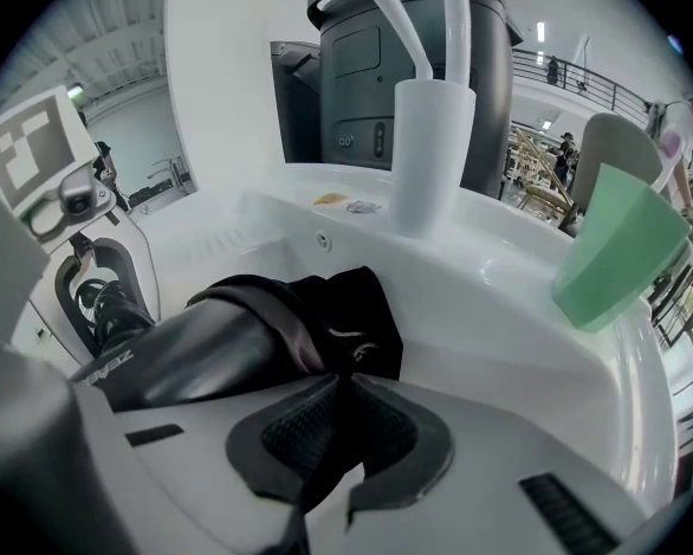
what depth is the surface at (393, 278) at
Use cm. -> 15.3 cm, roughly.
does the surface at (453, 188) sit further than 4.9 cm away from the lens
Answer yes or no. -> Yes.
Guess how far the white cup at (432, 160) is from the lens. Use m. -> I'd say 0.099 m.
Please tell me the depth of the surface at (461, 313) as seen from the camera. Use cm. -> Its depth is about 11.6 cm.
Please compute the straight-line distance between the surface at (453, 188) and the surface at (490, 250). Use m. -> About 0.060 m, straight-line.
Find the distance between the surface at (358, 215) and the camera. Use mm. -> 179 mm.
